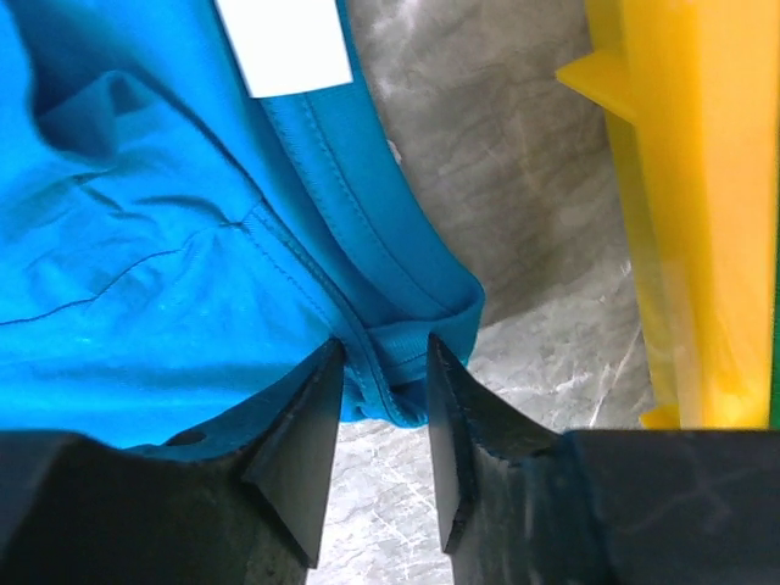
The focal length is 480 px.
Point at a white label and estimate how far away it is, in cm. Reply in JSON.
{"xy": [287, 43], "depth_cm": 9.7}
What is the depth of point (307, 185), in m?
0.117
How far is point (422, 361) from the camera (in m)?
0.148
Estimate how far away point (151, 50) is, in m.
0.097
